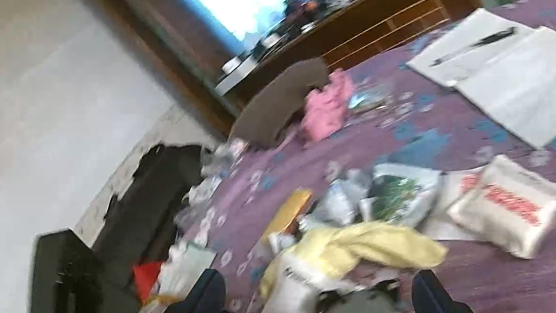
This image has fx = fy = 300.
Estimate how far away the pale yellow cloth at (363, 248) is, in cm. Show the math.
Actual size ≈ 10.3 cm
Edge pixels: (297, 257), (434, 240)
Apparent size = sqrt((434 - 297)^2 + (257 - 240)^2) = 138 px
Depth = focal length * actual size / apparent size = 300 * 10.3 / 138 = 22.4 cm
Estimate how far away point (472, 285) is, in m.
0.170
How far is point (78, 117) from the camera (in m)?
1.169
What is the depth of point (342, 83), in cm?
52.5
